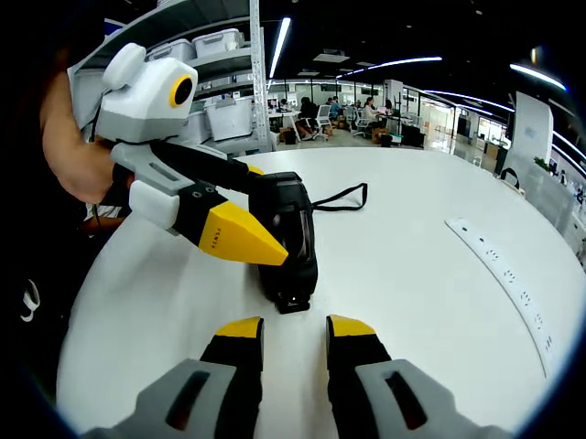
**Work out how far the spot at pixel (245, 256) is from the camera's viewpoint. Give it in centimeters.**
Approximately 10.3 cm.

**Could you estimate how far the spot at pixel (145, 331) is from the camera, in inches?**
Approximately 4.5 in.

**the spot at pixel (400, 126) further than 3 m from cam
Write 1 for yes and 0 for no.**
1

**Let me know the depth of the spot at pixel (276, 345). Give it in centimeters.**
Approximately 11.8 cm.

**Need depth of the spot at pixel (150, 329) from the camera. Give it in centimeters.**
Approximately 11.7 cm.

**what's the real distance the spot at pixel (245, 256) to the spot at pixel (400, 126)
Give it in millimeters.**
Approximately 5046 mm.

